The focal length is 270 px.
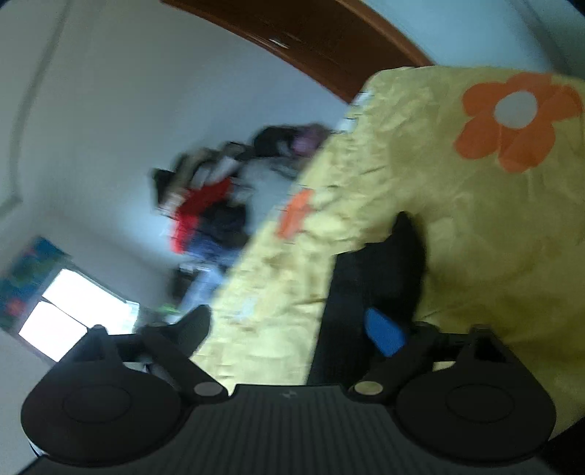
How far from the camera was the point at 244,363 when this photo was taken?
0.31 metres

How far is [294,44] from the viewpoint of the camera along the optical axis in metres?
1.66

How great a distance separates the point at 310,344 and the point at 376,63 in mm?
2212

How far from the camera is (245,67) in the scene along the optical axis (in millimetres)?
1811

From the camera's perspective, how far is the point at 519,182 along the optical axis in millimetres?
100

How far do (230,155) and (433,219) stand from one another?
1949 mm

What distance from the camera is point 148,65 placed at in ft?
5.71

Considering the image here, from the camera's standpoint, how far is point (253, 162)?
1916mm

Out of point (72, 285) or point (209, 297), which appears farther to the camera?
point (72, 285)

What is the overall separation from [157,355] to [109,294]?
3.06 metres

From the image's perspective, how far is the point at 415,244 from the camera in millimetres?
153

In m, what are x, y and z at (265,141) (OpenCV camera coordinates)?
(-0.186, -0.810, 2.039)

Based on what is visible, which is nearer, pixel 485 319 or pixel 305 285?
pixel 485 319

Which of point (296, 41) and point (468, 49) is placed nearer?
point (468, 49)

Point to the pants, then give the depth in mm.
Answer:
(369, 278), 159 mm

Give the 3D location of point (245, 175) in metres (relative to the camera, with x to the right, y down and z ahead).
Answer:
(-0.321, -0.509, 1.948)

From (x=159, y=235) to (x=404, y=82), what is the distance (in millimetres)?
2864

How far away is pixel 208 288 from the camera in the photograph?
1.02 meters
